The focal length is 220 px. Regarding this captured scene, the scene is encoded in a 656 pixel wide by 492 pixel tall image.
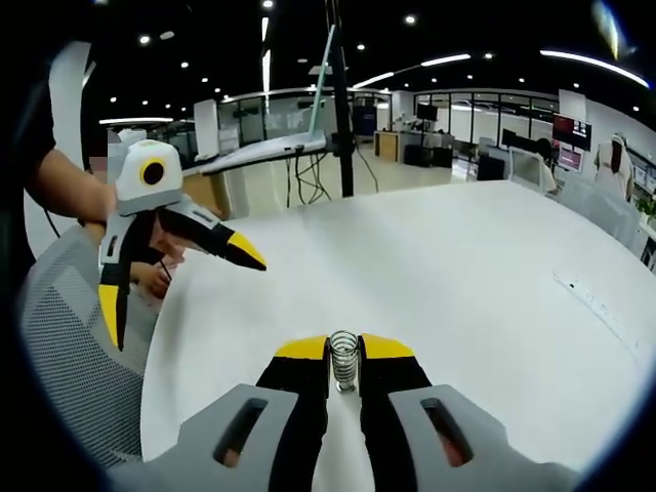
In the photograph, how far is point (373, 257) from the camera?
0.317 metres

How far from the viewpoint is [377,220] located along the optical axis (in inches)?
16.79

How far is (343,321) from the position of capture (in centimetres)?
21.7

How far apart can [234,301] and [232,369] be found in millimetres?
100

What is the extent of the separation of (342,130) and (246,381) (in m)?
0.592

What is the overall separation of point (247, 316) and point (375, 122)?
621.1 centimetres

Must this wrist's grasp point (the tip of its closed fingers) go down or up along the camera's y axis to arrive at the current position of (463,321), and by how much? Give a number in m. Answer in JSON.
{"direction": "down", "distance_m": 0.024}

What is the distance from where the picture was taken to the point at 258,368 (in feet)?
0.545

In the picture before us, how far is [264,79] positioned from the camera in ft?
13.660

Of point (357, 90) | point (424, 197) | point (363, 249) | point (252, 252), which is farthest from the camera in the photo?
point (357, 90)

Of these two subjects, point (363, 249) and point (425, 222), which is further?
point (425, 222)

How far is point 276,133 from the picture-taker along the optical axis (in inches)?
192.18

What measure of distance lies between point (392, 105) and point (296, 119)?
9.247 ft

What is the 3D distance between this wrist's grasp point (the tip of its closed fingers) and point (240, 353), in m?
0.123

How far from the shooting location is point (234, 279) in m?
0.286

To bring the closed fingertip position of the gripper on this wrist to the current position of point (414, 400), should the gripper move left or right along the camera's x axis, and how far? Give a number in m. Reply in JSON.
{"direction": "right", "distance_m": 0.020}

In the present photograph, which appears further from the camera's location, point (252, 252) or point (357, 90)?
point (357, 90)

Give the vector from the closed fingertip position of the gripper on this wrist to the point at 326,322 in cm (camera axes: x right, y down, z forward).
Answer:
(-1.5, 2.2, 9.1)

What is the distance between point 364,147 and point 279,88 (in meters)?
2.815

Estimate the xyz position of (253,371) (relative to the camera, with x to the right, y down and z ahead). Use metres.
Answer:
(-0.076, 0.119, 0.163)

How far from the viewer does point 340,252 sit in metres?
0.333

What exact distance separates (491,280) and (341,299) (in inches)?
8.29

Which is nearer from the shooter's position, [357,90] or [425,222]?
[425,222]

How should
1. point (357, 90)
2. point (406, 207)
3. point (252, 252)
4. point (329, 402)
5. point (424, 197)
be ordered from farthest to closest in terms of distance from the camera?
point (357, 90) → point (424, 197) → point (406, 207) → point (252, 252) → point (329, 402)

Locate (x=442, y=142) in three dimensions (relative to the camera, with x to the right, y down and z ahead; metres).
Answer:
(2.518, -2.368, 4.359)

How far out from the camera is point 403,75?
451.8cm

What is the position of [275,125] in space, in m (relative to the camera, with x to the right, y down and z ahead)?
(-1.555, -2.959, 4.791)
